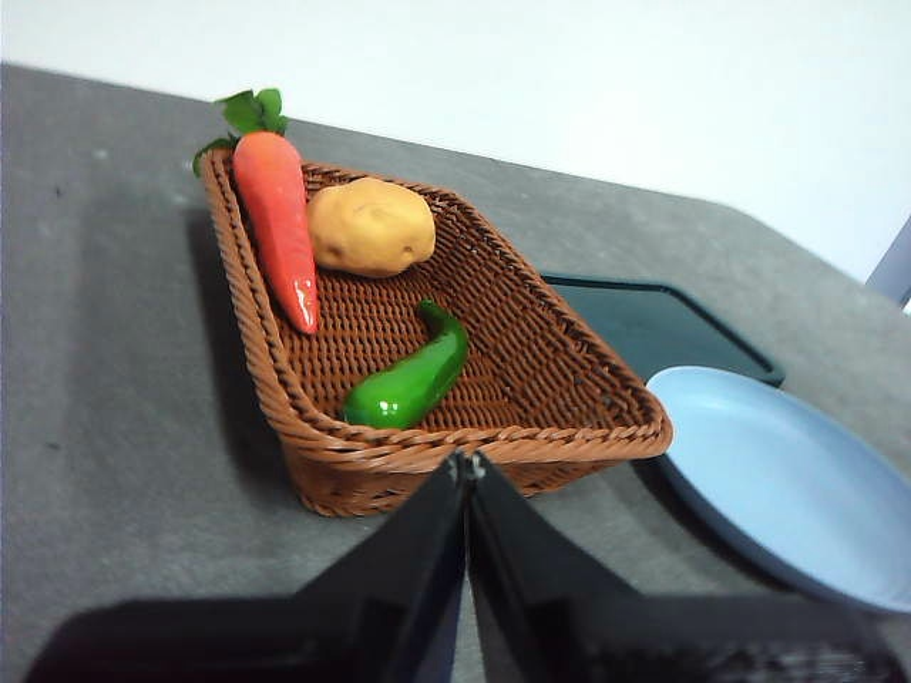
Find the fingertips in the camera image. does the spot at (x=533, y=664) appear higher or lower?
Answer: Lower
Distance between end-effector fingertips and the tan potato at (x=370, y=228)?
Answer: 30.7cm
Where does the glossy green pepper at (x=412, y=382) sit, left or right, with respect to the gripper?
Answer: Left
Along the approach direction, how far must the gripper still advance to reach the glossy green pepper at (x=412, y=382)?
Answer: 17.3cm
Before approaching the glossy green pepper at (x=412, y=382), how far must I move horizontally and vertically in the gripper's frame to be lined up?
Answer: Left 2.7cm, down 5.3cm
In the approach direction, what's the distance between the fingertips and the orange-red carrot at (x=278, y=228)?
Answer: 26.7cm
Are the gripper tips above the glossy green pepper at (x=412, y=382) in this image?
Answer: No
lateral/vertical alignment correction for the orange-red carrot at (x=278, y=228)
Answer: Left 10.9cm, up 0.2cm
